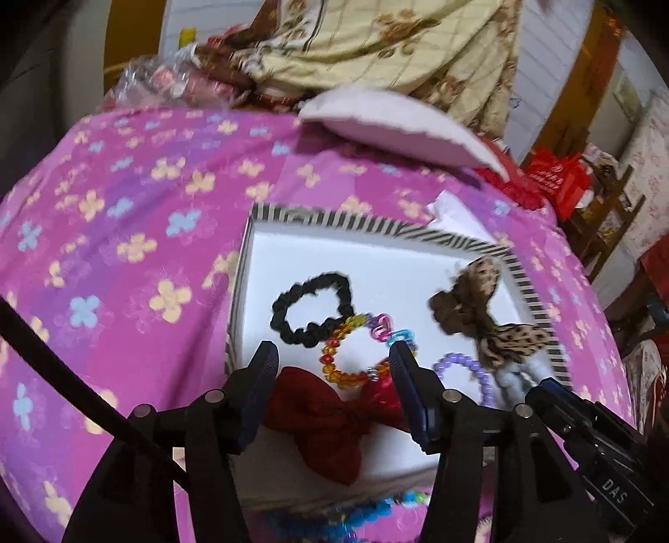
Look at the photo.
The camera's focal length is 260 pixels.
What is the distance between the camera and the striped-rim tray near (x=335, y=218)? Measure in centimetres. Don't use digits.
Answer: Twenty-four centimetres
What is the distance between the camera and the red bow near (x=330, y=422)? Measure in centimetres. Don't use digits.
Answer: Thirteen centimetres
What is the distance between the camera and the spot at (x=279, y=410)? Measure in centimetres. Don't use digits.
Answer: Thirteen centimetres
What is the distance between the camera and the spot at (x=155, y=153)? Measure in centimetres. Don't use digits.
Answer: Twenty-nine centimetres
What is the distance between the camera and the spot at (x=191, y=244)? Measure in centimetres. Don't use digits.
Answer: Twenty-one centimetres
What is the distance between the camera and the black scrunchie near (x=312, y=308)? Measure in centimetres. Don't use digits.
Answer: Twenty centimetres
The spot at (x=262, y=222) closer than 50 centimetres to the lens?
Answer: Yep
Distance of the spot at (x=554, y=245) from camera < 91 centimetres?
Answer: Yep
